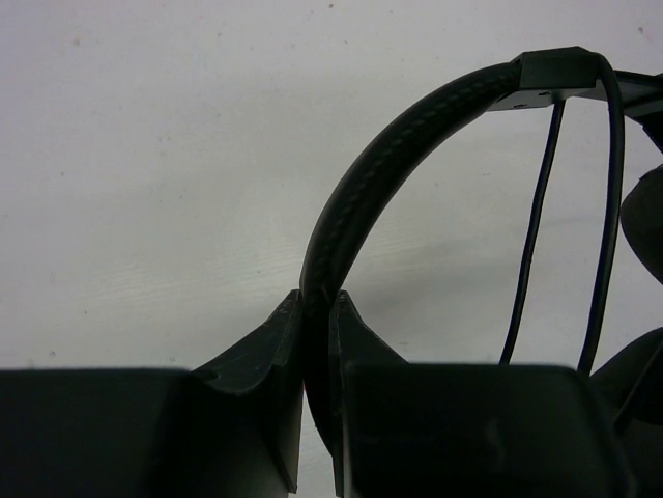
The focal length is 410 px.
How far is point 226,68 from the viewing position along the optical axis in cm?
39.6

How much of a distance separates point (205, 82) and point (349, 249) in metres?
0.34

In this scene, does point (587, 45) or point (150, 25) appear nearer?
point (150, 25)

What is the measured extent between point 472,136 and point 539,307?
19.4 cm

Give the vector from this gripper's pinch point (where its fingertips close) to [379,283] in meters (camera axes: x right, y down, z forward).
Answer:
(0.049, 0.011, 0.235)

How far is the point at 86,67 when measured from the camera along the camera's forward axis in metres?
0.37

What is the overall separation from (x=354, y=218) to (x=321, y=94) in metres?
0.34

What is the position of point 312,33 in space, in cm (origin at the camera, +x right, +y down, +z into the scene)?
(-2.3, -23.2, 42.3)

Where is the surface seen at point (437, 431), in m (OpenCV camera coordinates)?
(0.008, 0.014, 0.031)

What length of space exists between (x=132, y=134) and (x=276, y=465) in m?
0.37

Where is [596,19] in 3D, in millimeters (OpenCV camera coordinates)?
(334, -299, 510)

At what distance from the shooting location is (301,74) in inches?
16.21

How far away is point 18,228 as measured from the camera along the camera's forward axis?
1.088 feet

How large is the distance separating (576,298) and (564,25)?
340 millimetres

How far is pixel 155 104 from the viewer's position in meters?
0.38

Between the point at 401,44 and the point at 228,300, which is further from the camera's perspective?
the point at 401,44

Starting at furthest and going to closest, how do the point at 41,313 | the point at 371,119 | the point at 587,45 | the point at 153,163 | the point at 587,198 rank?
1. the point at 587,45
2. the point at 587,198
3. the point at 371,119
4. the point at 153,163
5. the point at 41,313

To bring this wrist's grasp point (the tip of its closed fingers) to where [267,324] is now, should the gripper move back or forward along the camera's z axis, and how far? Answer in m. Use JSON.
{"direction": "back", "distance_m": 0.040}

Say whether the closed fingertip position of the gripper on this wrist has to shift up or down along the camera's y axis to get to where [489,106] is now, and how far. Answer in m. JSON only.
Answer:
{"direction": "up", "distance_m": 0.060}

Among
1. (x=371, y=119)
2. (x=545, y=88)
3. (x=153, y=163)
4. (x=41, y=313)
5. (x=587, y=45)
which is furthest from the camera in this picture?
(x=587, y=45)

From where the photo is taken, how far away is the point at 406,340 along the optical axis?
0.38 m

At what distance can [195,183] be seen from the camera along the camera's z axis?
369mm

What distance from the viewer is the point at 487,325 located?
39.9 cm

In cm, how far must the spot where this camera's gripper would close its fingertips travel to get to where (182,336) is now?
23.4

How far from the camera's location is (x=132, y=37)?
0.38m

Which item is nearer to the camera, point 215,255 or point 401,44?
point 215,255

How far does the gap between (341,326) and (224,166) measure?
0.31 metres
